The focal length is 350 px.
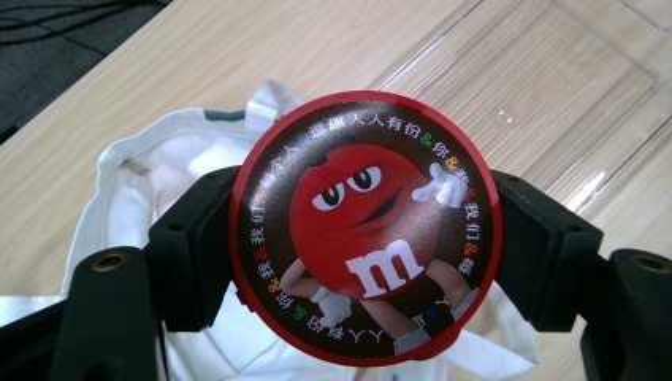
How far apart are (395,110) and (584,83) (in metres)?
0.344

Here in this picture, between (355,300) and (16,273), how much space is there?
0.423 metres

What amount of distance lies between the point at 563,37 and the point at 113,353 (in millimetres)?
418

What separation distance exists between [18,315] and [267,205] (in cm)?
24.6

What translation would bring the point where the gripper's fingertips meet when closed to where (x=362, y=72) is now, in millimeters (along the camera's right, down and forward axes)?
(16, -120, 232)

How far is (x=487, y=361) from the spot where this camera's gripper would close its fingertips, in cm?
21.3

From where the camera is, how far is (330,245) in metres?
0.072

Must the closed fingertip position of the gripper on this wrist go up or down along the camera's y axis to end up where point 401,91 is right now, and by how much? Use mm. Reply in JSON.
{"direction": "up", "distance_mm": 99}

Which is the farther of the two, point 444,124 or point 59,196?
point 59,196

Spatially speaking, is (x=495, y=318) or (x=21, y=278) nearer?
(x=495, y=318)

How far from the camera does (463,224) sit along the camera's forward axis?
74 mm

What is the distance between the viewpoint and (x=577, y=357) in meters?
0.283

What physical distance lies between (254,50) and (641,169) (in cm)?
38.4

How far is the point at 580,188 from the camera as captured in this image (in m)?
0.306

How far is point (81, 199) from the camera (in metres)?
0.347

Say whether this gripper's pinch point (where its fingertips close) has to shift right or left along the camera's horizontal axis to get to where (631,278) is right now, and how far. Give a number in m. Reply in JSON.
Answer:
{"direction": "right", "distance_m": 0.041}

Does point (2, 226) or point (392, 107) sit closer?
point (392, 107)

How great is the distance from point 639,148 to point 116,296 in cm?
40.4

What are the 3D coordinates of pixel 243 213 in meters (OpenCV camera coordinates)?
(-0.021, 0.005, 0.076)

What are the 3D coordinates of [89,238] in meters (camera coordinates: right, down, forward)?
(-0.181, 0.035, 0.251)

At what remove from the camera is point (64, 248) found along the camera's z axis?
0.340 m

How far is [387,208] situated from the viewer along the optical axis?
0.238 ft

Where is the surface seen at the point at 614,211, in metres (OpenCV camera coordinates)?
(0.245, 0.019, 0.300)

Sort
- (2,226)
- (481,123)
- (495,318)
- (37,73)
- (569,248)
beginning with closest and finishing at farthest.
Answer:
(569,248)
(495,318)
(481,123)
(2,226)
(37,73)

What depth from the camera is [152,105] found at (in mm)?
358

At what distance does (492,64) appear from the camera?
334mm

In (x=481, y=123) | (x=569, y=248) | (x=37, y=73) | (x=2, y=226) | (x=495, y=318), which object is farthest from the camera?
(x=37, y=73)
